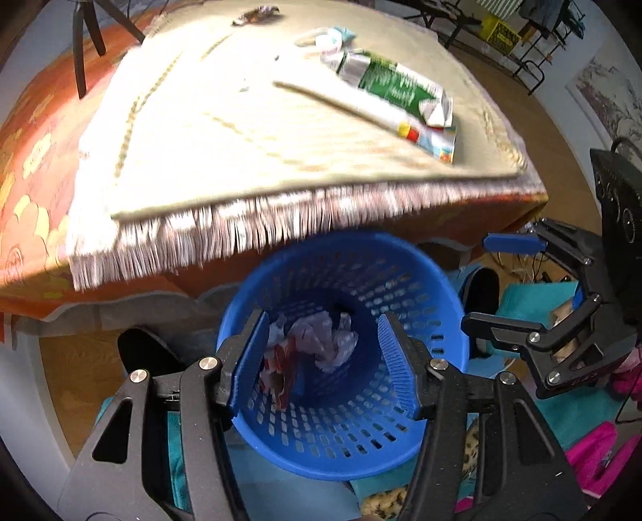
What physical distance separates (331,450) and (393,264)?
226 millimetres

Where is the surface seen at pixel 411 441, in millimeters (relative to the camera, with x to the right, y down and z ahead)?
(95, 199, 193)

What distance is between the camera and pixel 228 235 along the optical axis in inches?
6.20

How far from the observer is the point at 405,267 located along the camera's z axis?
0.265 m

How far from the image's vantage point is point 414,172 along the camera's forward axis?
0.203m

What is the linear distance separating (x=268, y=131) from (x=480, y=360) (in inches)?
25.24

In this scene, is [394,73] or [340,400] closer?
[394,73]

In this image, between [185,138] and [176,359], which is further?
[176,359]

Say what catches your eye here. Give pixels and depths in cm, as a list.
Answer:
- long pale fringe (248, 229): 16.0 cm
- pale woven mat (208, 132): 16.8 cm
- blue plastic wastebasket (345, 401): 36.1 cm
- glossy red wrapper (280, 369): 30.3 cm

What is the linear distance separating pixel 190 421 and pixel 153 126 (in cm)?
22.0

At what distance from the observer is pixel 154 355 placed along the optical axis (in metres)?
0.348

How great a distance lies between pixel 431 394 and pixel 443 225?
254 mm

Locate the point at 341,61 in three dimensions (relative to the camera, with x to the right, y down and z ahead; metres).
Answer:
(0.019, -0.190, 0.191)

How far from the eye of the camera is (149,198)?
0.468ft

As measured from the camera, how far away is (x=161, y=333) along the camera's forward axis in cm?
39.5

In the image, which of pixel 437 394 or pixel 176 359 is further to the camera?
pixel 176 359

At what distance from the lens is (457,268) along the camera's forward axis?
1.851 feet

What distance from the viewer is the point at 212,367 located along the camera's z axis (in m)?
0.072
